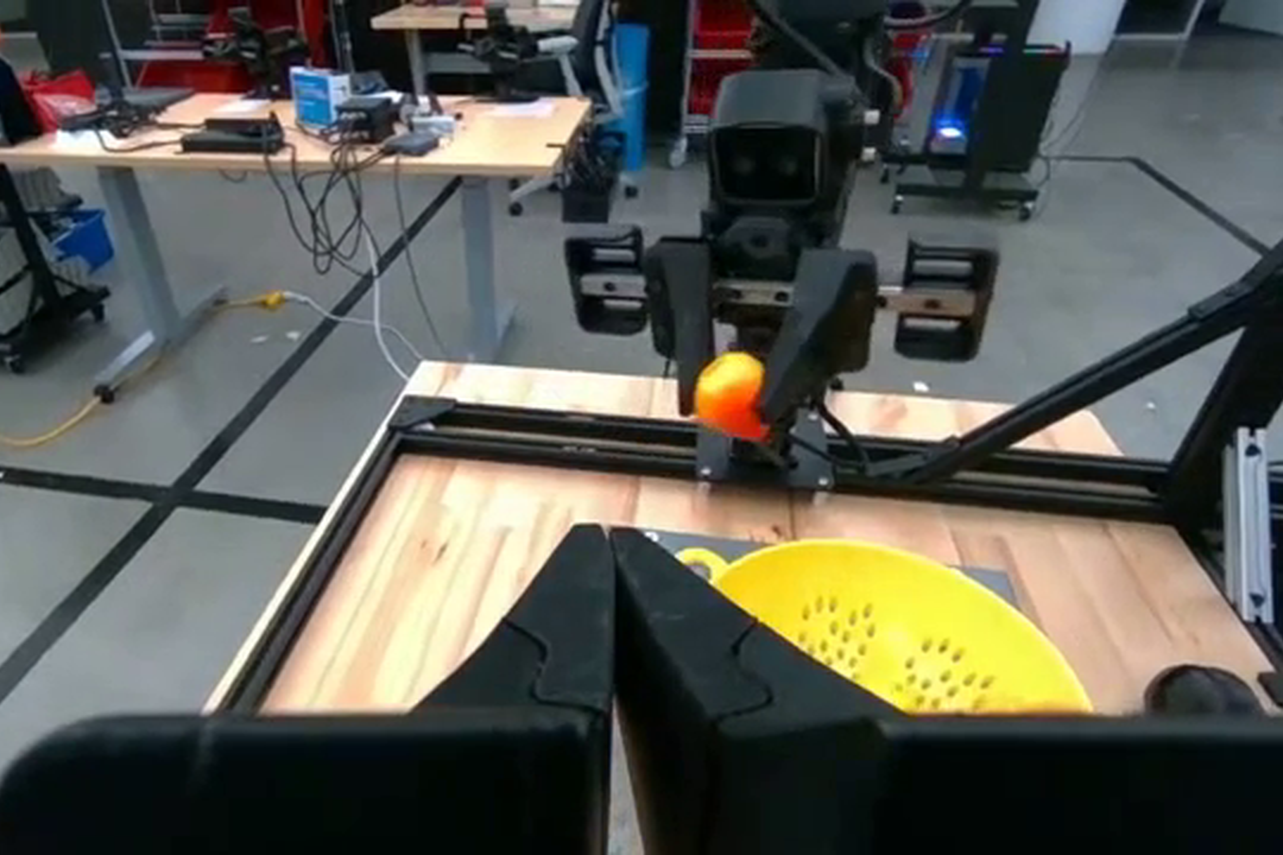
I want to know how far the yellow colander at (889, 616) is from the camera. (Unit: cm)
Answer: 35.6
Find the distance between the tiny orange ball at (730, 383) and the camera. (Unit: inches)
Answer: 11.3
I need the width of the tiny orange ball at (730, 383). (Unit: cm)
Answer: 2.3
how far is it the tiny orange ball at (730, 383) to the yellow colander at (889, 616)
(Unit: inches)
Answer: 6.1
